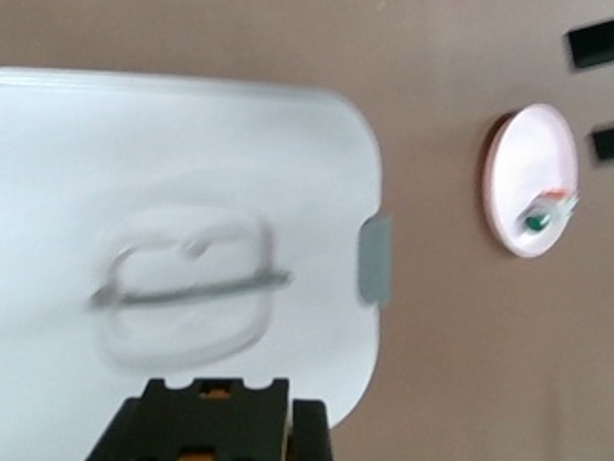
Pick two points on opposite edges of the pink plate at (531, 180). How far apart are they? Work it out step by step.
True size ≈ 18.5 cm
Edges: (530, 106), (530, 256)
Size in the image = 256 - 106 = 150 px
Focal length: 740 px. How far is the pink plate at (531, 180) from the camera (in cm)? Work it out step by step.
Depth = focal length * true size / size in the image = 740 * 18.5 / 150 = 91.3 cm
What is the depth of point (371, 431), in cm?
76.0
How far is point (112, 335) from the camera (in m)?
0.398
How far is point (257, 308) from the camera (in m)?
0.460
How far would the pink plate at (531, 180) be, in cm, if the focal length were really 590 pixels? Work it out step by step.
Depth = focal length * true size / size in the image = 590 * 18.5 / 150 = 72.8 cm
